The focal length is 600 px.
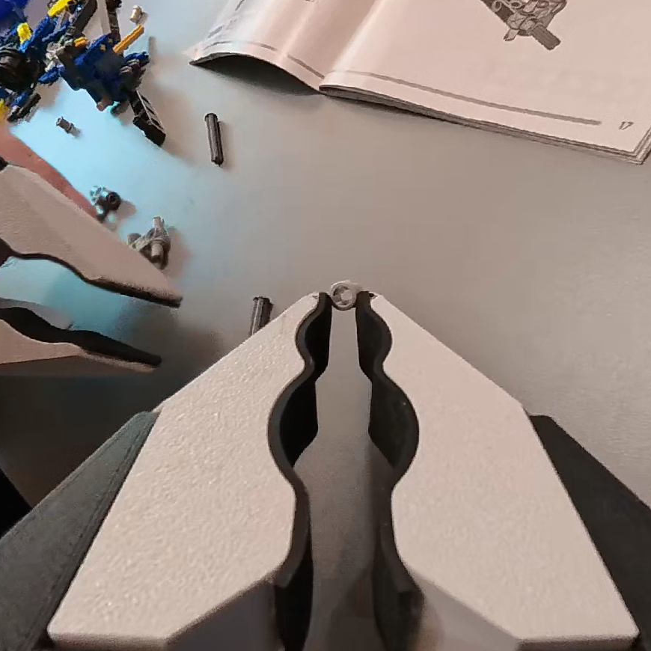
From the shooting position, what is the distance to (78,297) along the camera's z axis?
30.0 centimetres

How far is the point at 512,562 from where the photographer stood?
2.74 inches

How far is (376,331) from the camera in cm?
11.9

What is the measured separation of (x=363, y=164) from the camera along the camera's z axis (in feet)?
0.67

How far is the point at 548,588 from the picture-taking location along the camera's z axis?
0.07 metres

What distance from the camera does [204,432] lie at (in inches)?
3.55

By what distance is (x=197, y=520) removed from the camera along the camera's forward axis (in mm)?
76

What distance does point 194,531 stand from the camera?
2.93 inches

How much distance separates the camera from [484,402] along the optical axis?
0.10 metres
